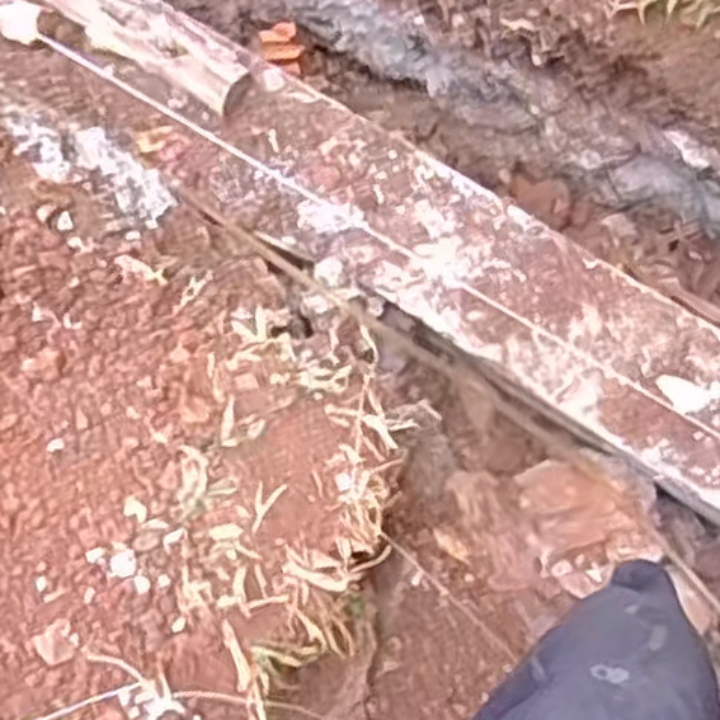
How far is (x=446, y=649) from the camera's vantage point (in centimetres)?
99.3

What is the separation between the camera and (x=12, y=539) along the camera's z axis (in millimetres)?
785

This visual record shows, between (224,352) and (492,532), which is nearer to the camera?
(224,352)

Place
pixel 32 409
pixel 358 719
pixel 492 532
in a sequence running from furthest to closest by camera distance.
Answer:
pixel 492 532 > pixel 358 719 > pixel 32 409

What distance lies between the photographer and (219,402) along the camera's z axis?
0.792 metres

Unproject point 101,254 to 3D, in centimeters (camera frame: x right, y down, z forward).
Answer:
(-20.2, -8.6, 83.0)

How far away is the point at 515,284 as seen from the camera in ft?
3.239

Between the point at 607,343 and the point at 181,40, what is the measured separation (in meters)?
0.522

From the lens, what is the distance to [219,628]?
0.782 meters

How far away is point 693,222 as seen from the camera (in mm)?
1080

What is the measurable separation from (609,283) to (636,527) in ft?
0.803

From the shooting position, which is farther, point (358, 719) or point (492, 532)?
point (492, 532)

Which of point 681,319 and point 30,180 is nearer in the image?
point 30,180

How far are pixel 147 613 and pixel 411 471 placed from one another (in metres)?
0.325

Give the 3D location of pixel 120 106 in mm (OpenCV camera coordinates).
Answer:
(-244, -263, 1064)

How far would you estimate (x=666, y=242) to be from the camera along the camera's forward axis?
3.685ft

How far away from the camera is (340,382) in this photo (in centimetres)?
79.4

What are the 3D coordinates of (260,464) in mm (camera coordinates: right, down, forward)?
(-72, 77, 784)

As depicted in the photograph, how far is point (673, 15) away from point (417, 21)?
30.0cm

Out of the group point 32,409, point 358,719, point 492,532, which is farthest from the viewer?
point 492,532

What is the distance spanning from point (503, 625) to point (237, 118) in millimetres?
577

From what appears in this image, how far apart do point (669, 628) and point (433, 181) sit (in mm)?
558

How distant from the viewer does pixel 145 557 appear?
30.66 inches
